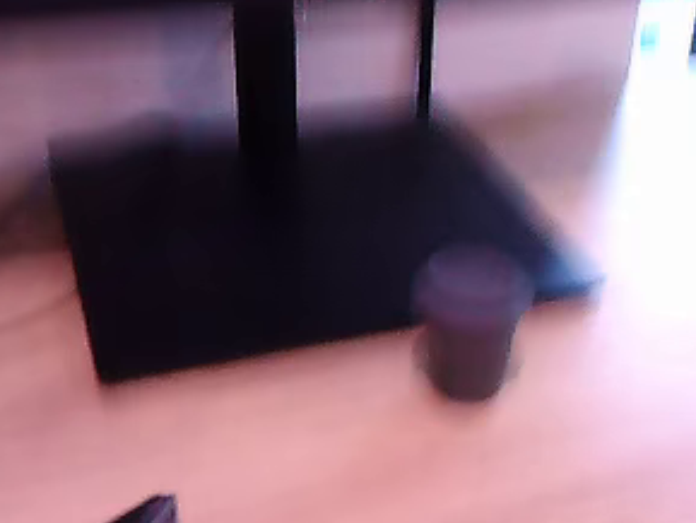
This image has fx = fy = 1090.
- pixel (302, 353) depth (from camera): 363 mm
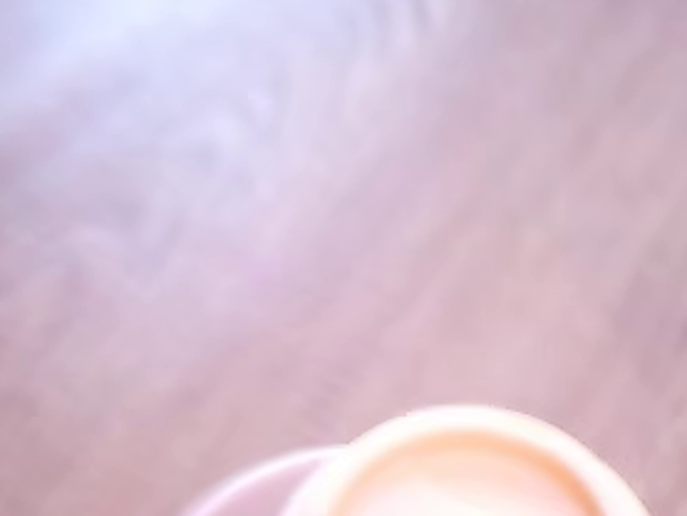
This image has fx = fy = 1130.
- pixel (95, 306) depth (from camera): 337 mm
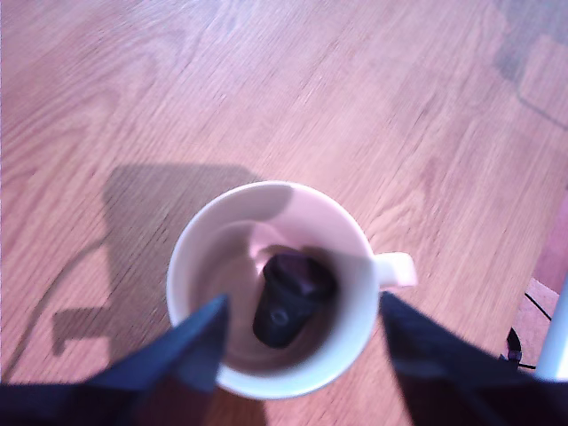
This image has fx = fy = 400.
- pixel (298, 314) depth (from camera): 193 mm
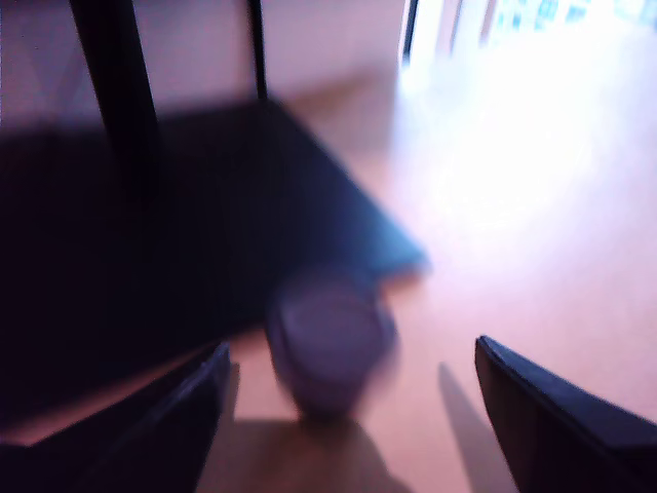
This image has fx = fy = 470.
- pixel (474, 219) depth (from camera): 235 mm
